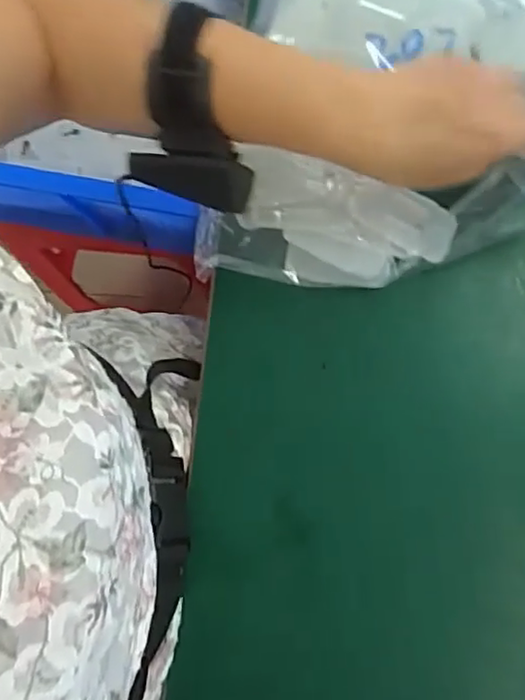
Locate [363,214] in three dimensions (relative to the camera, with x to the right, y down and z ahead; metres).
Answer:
(0.067, -0.087, 0.373)

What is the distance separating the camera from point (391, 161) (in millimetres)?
318

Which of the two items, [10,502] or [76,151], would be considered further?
[76,151]

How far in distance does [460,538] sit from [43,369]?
10.86 inches

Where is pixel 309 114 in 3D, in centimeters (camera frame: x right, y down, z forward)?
(2.8, -12.5, 31.5)

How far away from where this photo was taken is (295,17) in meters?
0.405

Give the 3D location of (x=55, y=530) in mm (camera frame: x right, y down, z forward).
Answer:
(-69, 62, 220)

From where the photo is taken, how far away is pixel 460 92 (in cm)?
29.6

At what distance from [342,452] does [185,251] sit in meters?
0.346

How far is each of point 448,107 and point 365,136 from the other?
4.5cm

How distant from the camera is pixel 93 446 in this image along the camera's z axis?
0.230 m

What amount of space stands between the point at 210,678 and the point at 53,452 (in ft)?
0.763

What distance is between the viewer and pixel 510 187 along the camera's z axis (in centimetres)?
34.3

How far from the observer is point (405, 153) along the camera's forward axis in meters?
0.313

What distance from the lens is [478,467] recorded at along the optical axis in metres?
0.373

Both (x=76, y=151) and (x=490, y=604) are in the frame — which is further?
(x=76, y=151)

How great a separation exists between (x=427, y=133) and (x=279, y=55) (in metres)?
0.086

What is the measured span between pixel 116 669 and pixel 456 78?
31.4 centimetres

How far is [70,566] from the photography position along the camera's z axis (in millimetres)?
220

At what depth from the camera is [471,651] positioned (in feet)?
1.135

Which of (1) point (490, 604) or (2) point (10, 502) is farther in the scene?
(1) point (490, 604)

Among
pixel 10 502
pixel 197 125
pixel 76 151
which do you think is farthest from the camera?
pixel 76 151

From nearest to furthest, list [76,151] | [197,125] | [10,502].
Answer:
[10,502], [197,125], [76,151]
